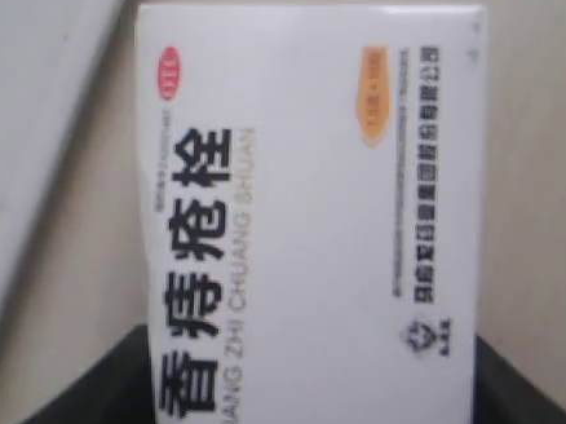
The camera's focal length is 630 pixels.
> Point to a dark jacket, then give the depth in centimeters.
can't see any dark jacket
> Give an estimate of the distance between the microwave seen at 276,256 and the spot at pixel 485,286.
not in the image
> Estimate how far from the lens the spot at pixel 387,254 is.
about 8.6 cm
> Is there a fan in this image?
no
> Which sits closer to the camera, the spot at pixel 345,20 or the spot at pixel 38,21, in this frame?
the spot at pixel 345,20
